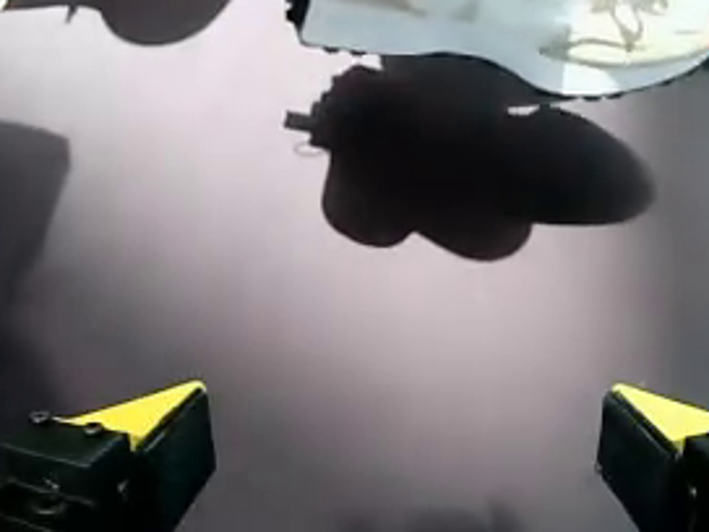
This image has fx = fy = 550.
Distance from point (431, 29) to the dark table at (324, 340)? Roughly 21.7cm.
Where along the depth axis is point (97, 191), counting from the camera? Roughly 39.2cm.
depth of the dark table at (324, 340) Roughly 38.1cm.
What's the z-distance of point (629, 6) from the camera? Roughly 25.4cm.
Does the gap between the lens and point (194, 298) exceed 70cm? No.
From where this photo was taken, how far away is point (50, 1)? Roughly 43.7cm.
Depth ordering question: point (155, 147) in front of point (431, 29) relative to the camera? No.
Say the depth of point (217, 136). Roughly 41.6cm.
